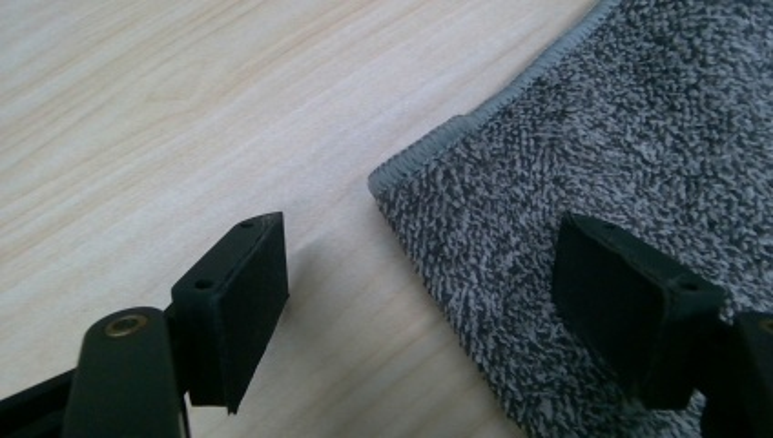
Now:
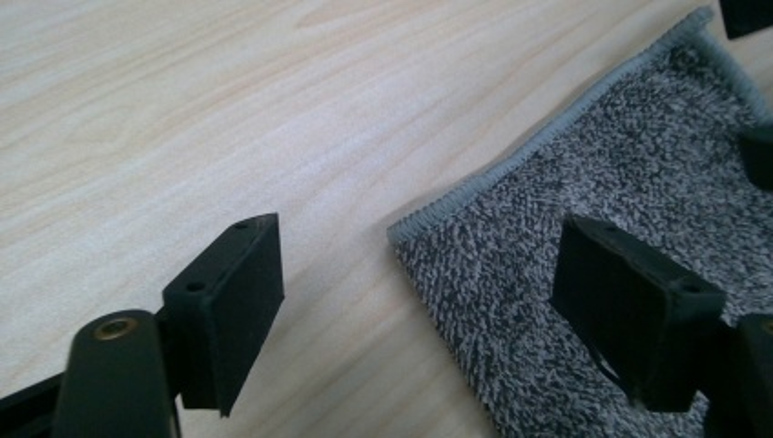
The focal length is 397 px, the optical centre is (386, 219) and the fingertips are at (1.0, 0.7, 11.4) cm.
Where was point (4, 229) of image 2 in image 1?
[100, 186]
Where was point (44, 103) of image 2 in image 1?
[126, 64]
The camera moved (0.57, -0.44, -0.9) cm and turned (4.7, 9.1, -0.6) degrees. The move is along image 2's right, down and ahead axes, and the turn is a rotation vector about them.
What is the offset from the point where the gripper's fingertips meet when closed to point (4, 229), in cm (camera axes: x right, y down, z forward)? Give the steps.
In image 1: (100, 186)
Lens distortion: small
Without the rotation = (100, 186) rotated by (-4.7, -9.1, 0.6) degrees = (-7, 213)
Parallax in y = 213 - 229 = -16 px
Pixels from centre = 213 - 219 = -6 px
Depth = (focal length · move down - pixels from centre · move ahead) / parallax = (397 · (-0.44) - (-6) · (-0.9)) / (-16) = (-174.68 - 5.4) / (-16) = -180.08 / (-16) = 11.3 cm
Right of the camera = (x - centre x) · depth / focal length = (4 - 386) · 11.3 / 397 = -10.9 cm
Down from the camera = (y - centre y) · depth / focal length = (229 - 219) · 11.3 / 397 = 0.3 cm
Offset = (right, down, depth) - fingertips = (-10.9, 0.3, 11.3) - (1.0, 0.7, 11.4) = (-11.9, -0.4, -0.1) cm
Is that point where the fingertips would close? no
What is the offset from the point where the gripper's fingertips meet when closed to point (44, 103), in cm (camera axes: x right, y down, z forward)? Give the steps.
In image 1: (126, 64)
Lens distortion: small
Without the rotation = (126, 64) rotated by (-4.7, -9.1, 0.6) degrees = (37, 80)
Parallax in y = 80 - 103 = -23 px
Pixels from centre = 80 - 219 = -139 px
Depth = (focal length · move down - pixels from centre · move ahead) / parallax = (397 · (-0.44) - (-139) · (-0.9)) / (-23) = (-174.68 - 125.1) / (-23) = -299.78 / (-23) = 13.0 cm
Right of the camera = (x - centre x) · depth / focal length = (44 - 386) · 13.0 / 397 = -11.2 cm
Down from the camera = (y - centre y) · depth / focal length = (103 - 219) · 13.0 / 397 = -3.8 cm
Offset = (right, down, depth) - fingertips = (-11.2, -3.8, 13.0) - (1.0, 0.7, 11.4) = (-12.2, -4.5, 1.6) cm
Is that point where the fingertips would close? no
